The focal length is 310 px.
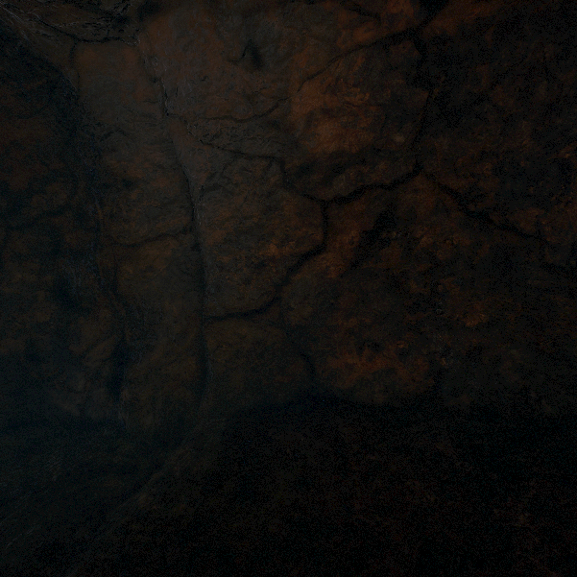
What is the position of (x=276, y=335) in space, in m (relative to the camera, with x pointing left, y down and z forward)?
(0.14, 0.58, 3.80)

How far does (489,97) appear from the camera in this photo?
334 centimetres

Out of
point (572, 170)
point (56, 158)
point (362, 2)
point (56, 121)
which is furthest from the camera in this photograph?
point (56, 158)

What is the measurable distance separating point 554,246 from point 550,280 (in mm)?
469

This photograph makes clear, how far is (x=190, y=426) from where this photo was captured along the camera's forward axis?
3.53 meters

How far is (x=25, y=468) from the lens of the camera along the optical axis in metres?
3.42

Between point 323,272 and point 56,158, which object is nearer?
point 323,272

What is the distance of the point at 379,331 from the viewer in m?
3.65

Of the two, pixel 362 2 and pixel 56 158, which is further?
pixel 56 158

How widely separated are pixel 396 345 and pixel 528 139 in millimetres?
2720

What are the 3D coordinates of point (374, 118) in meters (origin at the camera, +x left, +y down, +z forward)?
(-1.04, -2.04, 3.68)

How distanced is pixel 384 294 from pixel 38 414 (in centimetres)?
514

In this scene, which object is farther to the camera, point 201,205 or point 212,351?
point 201,205

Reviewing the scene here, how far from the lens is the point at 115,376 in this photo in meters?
4.41

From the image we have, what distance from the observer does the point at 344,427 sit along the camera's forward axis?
2934 mm

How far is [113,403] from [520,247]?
18.0ft

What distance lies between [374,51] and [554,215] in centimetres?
275

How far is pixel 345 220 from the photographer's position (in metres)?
3.75

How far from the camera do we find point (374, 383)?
138 inches

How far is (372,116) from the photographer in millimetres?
3678

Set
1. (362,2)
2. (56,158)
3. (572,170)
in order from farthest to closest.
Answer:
(56,158) > (572,170) > (362,2)

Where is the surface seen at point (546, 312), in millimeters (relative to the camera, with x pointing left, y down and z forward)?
(-2556, 238, 3088)

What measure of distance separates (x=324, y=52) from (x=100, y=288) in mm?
4242
